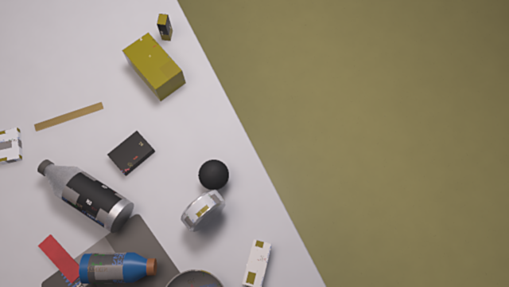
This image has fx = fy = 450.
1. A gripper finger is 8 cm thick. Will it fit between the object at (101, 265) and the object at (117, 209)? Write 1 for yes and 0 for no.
0
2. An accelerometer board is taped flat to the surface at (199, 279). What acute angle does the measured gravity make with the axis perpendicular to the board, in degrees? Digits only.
41
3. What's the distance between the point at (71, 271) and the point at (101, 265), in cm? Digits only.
9
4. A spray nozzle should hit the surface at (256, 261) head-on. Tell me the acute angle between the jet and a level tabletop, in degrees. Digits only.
90
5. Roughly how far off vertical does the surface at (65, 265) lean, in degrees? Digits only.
90
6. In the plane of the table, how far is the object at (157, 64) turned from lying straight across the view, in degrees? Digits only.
50
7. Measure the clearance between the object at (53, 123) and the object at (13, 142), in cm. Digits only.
3
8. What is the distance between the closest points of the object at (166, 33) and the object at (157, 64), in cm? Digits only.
2
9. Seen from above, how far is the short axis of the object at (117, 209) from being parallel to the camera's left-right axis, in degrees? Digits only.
60
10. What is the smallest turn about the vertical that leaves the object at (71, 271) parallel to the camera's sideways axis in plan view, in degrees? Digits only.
43
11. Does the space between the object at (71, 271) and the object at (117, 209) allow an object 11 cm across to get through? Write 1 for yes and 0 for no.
0
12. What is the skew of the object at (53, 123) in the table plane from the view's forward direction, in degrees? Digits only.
68
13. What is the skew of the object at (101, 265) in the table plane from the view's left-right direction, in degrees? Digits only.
1
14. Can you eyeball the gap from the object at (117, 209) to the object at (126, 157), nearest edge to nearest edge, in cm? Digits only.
4
